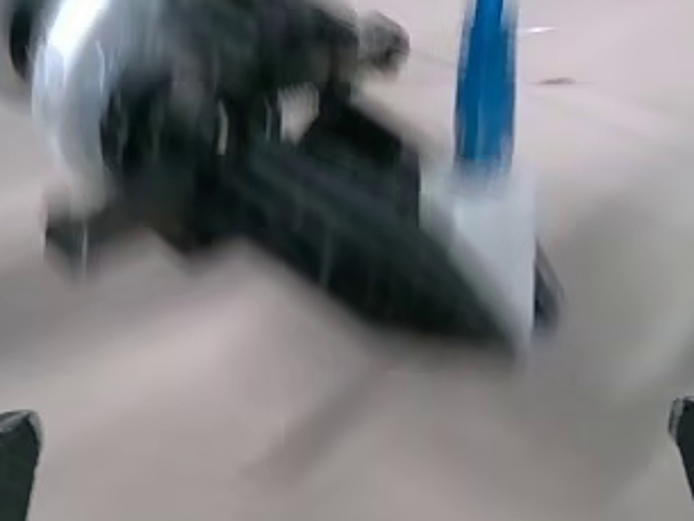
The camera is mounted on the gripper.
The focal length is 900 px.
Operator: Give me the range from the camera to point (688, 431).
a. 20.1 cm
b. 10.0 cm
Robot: b
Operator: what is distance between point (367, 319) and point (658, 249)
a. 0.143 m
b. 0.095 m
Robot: a
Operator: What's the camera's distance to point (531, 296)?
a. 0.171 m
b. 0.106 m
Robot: a
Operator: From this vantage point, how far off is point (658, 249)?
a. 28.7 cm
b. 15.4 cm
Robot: a
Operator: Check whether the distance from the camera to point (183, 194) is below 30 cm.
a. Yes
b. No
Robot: a
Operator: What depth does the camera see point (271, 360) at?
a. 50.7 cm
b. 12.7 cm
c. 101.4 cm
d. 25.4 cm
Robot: d
